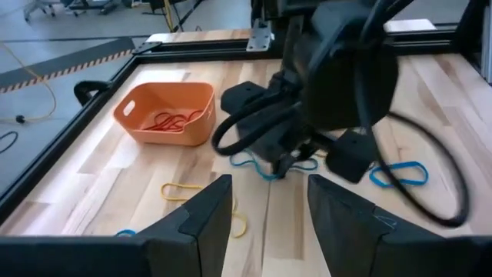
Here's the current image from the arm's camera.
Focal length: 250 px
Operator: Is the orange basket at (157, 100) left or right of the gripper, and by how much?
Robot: left 17.8 centimeters
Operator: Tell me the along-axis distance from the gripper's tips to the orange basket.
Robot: 36.0 centimeters
